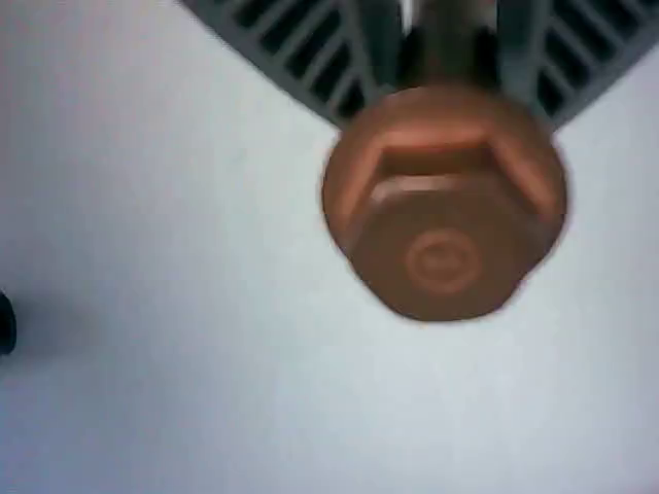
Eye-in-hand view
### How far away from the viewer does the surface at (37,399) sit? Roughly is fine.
30 cm

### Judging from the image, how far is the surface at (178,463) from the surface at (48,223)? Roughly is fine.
17 cm

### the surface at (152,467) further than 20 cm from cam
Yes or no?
Yes

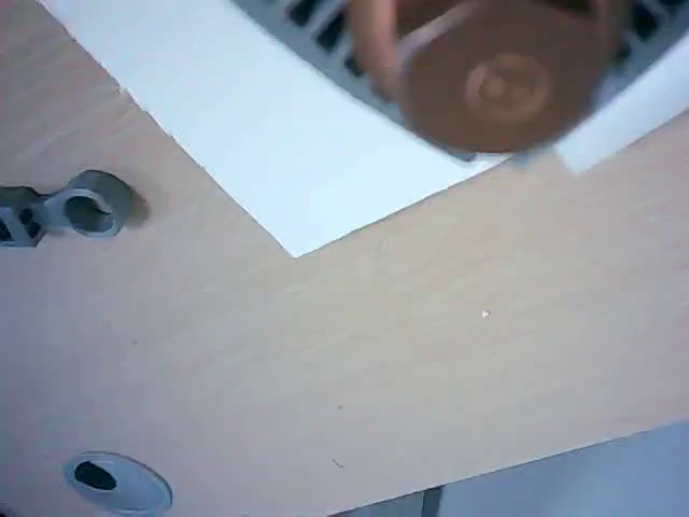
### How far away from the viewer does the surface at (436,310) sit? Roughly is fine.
25 cm

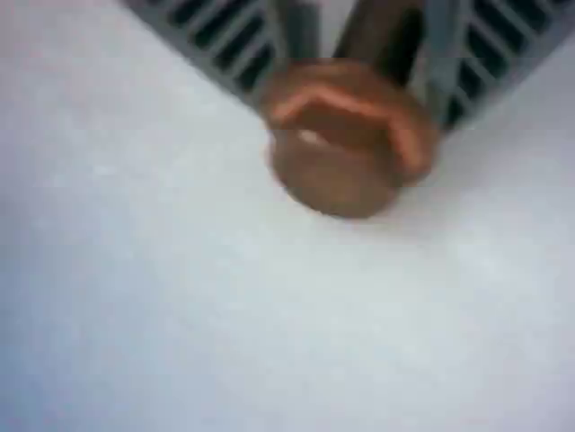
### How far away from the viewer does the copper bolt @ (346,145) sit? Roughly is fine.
6 cm

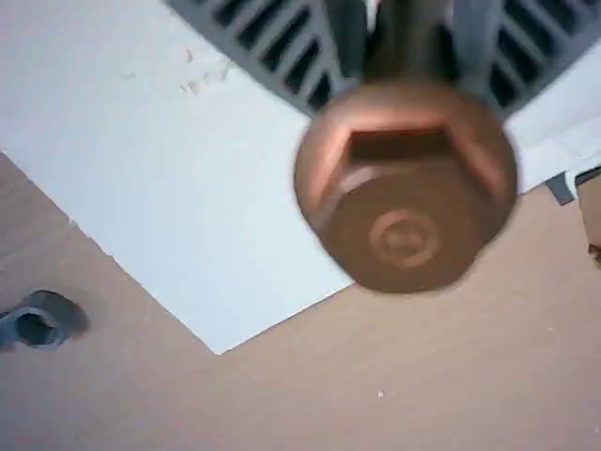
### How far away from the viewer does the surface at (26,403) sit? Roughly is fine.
28 cm

